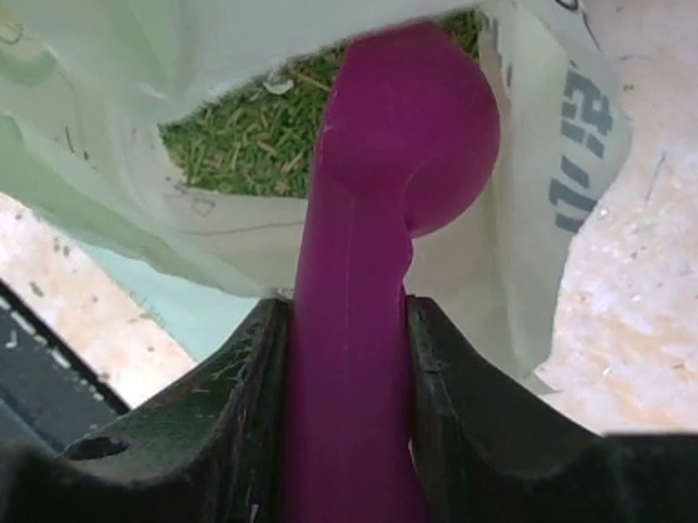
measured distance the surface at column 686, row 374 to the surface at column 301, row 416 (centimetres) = 29.5
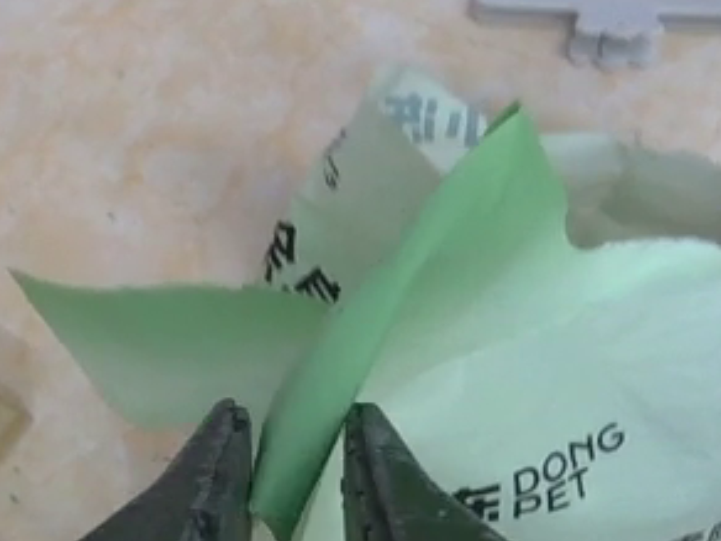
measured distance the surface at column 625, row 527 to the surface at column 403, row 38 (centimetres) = 37.8
